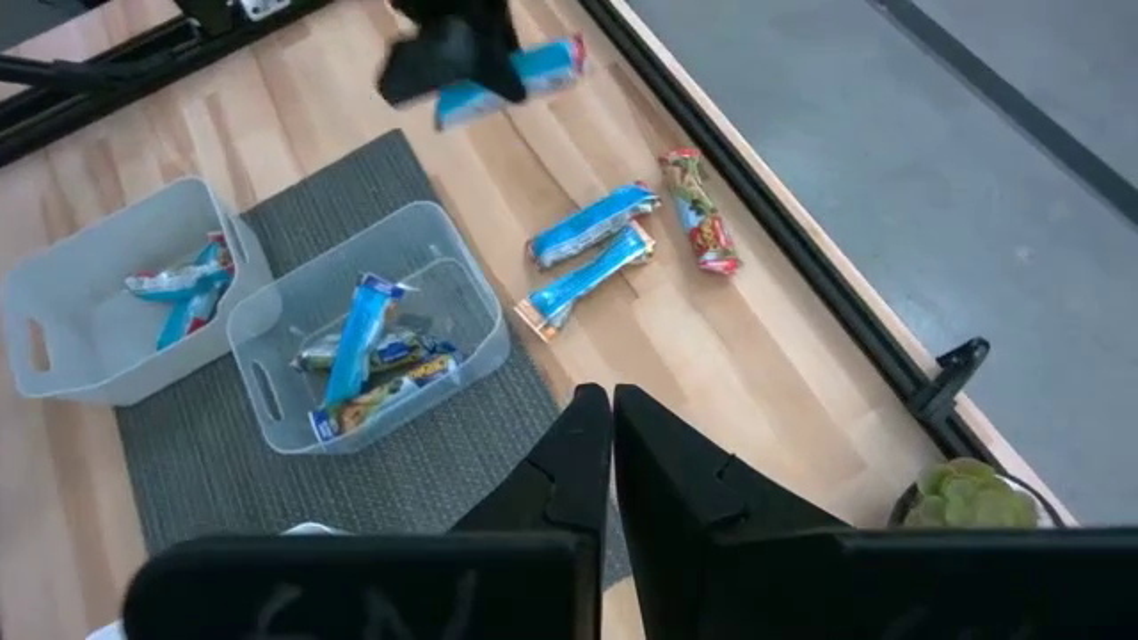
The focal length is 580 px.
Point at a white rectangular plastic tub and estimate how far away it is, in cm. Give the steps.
Pixel: (413, 249)
Edges: (317, 258), (410, 418)
Size in pixels = sqrt((410 - 317)**2 + (418 - 258)**2) = 185 px
Actual size ~ 15.3 cm
Distance from the camera = focal length * actual size / size in pixels = 580 * 15.3 / 185 = 48.0 cm
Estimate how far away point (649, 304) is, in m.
0.50
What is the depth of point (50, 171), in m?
0.65
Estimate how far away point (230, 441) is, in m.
0.51
